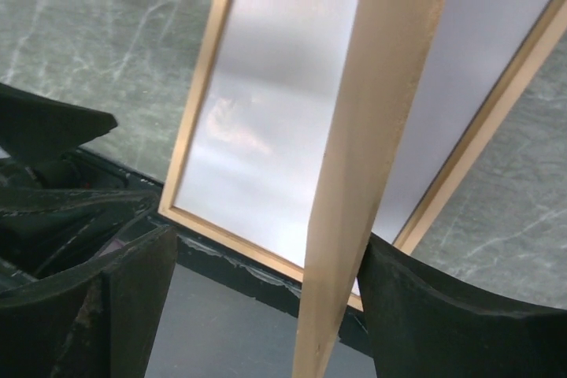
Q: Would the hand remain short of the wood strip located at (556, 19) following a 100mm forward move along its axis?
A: Yes
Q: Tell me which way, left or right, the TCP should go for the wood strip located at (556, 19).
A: Right
